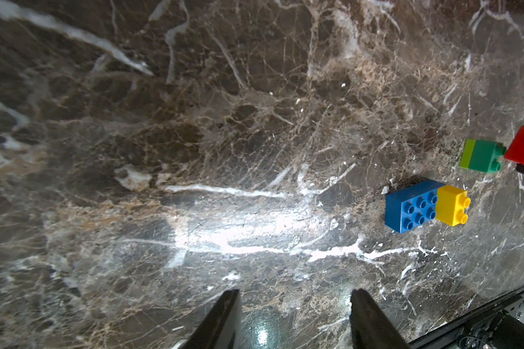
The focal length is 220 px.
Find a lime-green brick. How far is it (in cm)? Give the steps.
Position in the image: (469, 147)
Edge pixels: (463, 167), (471, 139)
Size in pixels = sqrt((471 - 463)^2 + (167 - 139)^2) = 29 px
Physical size ≈ 3.1 cm
Distance from the camera = focal length * physical size / size in pixels = 220 * 3.1 / 29 = 23.5 cm
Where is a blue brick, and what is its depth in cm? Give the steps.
Position in the image: (409, 204)
Edge pixels: (385, 217), (437, 198)
Size in pixels = sqrt((437 - 385)^2 + (217 - 198)^2) = 55 px
Physical size ≈ 5.5 cm
Distance from the camera = focal length * physical size / size in pixels = 220 * 5.5 / 55 = 22.0 cm
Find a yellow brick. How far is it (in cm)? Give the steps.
Position in the image: (453, 200)
Edge pixels: (449, 225), (455, 187)
Size in pixels = sqrt((455 - 449)^2 + (225 - 187)^2) = 38 px
Physical size ≈ 3.5 cm
Distance from the camera = focal length * physical size / size in pixels = 220 * 3.5 / 38 = 20.3 cm
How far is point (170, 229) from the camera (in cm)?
14.0
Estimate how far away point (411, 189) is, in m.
0.223
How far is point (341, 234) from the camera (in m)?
0.205
